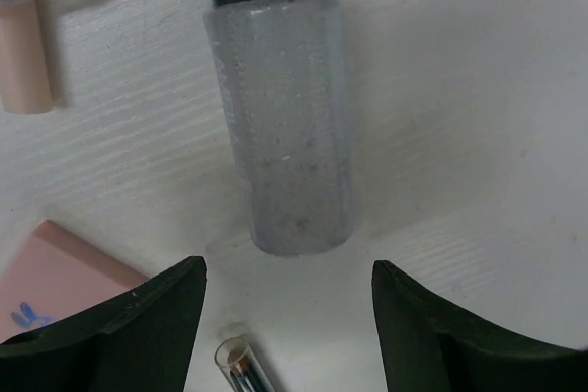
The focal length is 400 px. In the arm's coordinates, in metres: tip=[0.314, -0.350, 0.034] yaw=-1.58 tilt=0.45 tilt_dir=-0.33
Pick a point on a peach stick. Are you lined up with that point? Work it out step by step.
Peach stick: pixel (20, 58)
Going straight down, the gripper lands at: (284, 253)
Offset right in the picture ≈ -0.075 m
Offset up in the picture ≈ 0.073 m
Picture right, in the arm's axes = (cos(yaw), sin(yaw)) = (cos(-1.58), sin(-1.58)) = (-0.009, -1.000)
Picture up, in the arm's axes = (-sin(yaw), cos(yaw)) = (1.000, -0.009)
Move = offset right × picture right + offset up × picture up = -0.075 × (-0.009, -1.000) + 0.073 × (1.000, -0.009) = (0.074, 0.074) m
New position = tip + move = (0.314, -0.350) + (0.074, 0.074) = (0.388, -0.276) m
Length of the move = √(0.074² + 0.074²) = 0.105 m
Lined up (within 0.02 m)? 0.105 ≥ 0.02, so no
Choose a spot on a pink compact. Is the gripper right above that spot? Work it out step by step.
Pink compact: pixel (52, 280)
Going straight down, the gripper lands at: (284, 253)
Offset right in the picture ≈ -0.086 m
Offset up in the picture ≈ -0.003 m
Picture right, in the arm's axes = (cos(yaw), sin(yaw)) = (cos(-1.58), sin(-1.58)) = (-0.009, -1.000)
Picture up, in the arm's axes = (-sin(yaw), cos(yaw)) = (1.000, -0.009)
Move = offset right × picture right + offset up × picture up = -0.086 × (-0.009, -1.000) + (-0.003) × (1.000, -0.009) = (-0.002, 0.086) m
New position = tip + move = (0.314, -0.350) + (-0.002, 0.086) = (0.312, -0.264) m
Length of the move = √((-0.002)² + 0.086²) = 0.086 m
Lined up (within 0.02 m)? 0.086 ≥ 0.02, so no
